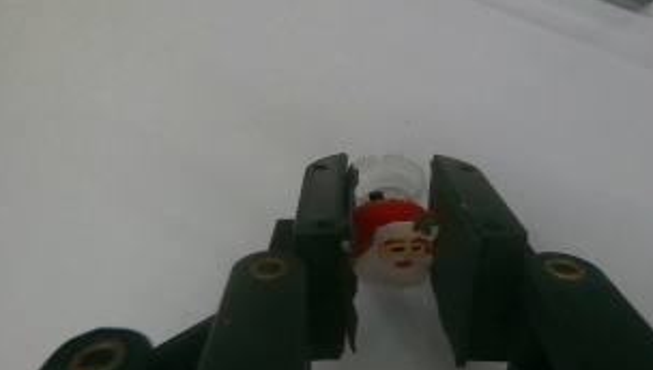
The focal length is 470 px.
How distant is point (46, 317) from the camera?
5.11 inches

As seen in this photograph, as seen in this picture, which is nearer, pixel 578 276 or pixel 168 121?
pixel 578 276

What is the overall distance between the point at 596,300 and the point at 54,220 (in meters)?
0.14

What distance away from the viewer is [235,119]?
0.506ft

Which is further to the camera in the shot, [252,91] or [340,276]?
[252,91]

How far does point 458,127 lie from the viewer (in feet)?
0.48

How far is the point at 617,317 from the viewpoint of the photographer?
0.06 m

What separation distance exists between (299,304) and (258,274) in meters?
0.01

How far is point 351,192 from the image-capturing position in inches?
3.63

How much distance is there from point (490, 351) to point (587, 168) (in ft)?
0.28

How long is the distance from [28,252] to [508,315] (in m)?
0.13

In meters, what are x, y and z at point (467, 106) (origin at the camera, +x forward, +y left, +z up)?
(0.151, -0.046, 0.026)

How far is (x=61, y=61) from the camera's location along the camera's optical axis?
0.558ft

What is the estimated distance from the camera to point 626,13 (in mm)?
164

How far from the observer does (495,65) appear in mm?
157

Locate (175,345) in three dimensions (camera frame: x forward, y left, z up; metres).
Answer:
(0.066, 0.021, -0.022)
